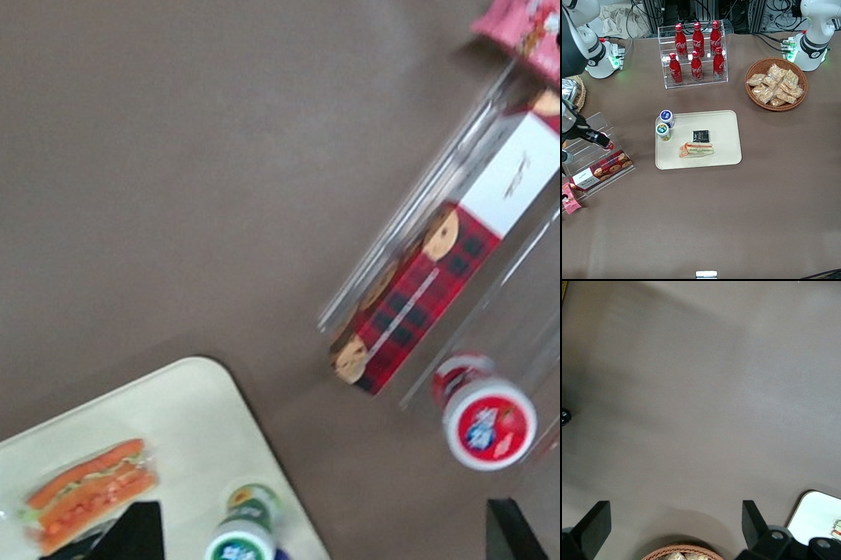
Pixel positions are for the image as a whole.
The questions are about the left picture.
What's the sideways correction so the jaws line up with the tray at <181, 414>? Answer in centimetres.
16.1 cm to the left.
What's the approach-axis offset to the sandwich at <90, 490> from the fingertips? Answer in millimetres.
The sandwich at <90, 490>: 302 mm.
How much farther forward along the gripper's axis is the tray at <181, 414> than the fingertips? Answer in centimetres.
36.0 cm ahead.
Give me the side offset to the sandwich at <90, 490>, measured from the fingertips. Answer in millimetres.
From here, 222 mm to the left.
